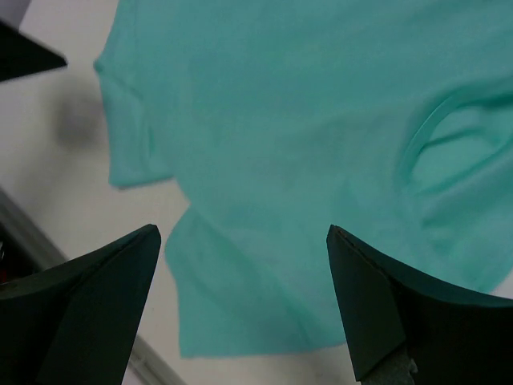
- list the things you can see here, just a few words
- teal cloth, pale tabletop, black gripper fingers, dark object at upper left
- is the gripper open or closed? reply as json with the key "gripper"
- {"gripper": "open"}
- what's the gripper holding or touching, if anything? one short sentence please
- it doesn't look like it's holding anything.
- Moving forward 5 centimetres along where it's aimed, does the hand stay short of the spot at pixel (x=433, y=152)? Yes or no?
- Yes.
